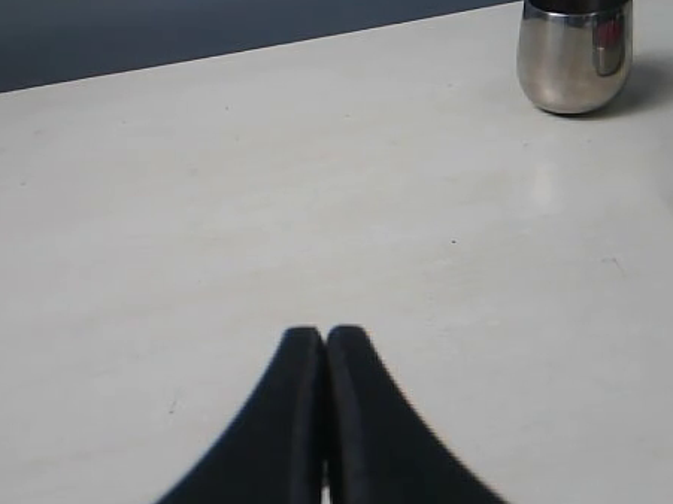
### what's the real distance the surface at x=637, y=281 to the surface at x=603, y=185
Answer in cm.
9.1 cm

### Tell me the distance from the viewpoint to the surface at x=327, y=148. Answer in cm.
54.2 cm

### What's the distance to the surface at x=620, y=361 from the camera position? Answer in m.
0.357 m

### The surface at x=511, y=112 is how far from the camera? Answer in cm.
55.3 cm

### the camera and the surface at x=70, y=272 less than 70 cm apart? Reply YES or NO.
YES

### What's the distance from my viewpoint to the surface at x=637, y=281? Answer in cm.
39.7 cm

